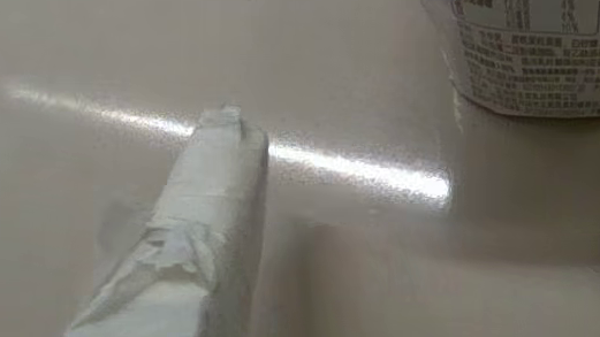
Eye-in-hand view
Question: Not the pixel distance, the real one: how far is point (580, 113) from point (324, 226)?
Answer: That's roughly 4.9 centimeters.

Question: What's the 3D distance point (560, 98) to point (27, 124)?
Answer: The distance is about 11.2 centimeters.

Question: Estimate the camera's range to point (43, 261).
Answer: The camera is 15.4 centimeters from point (43, 261).

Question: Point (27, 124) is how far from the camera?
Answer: It's about 16.9 centimeters away.

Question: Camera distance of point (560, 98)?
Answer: About 11.8 centimeters from the camera.

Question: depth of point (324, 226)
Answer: I'd estimate 13.6 centimeters.

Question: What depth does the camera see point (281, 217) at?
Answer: 14.0 centimeters.

